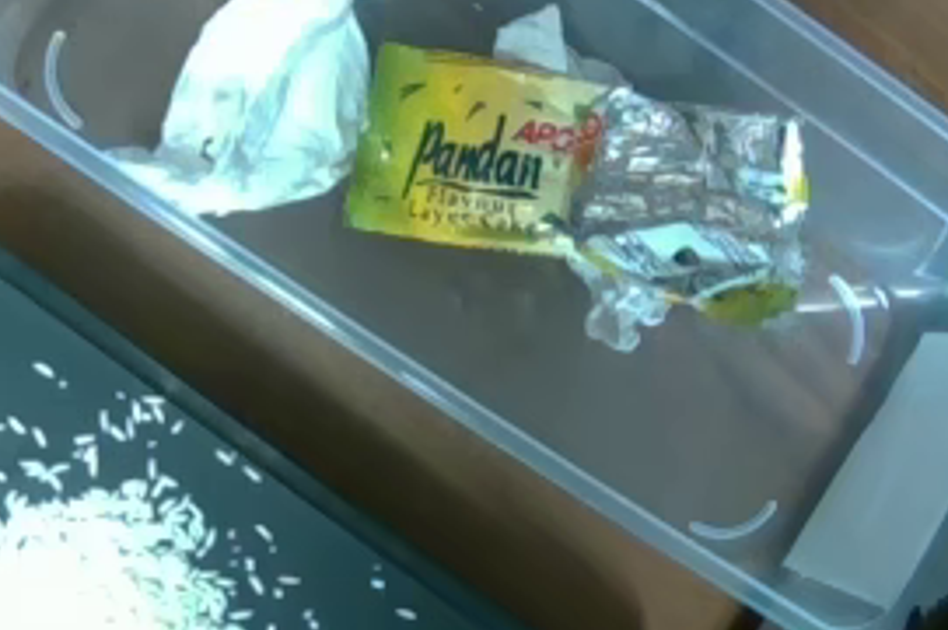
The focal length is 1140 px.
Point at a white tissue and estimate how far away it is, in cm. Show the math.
Location: (267, 99)
Opposite edges: (198, 41), (351, 151)
Apparent size = sqrt((351 - 198)^2 + (151 - 41)^2) = 188 px
Real size ≈ 5.5 cm
Distance from the camera = focal length * real size / apparent size = 1140 * 5.5 / 188 = 33.4 cm
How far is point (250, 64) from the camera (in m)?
0.327
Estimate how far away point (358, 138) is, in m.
0.344
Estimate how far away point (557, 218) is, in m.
0.324
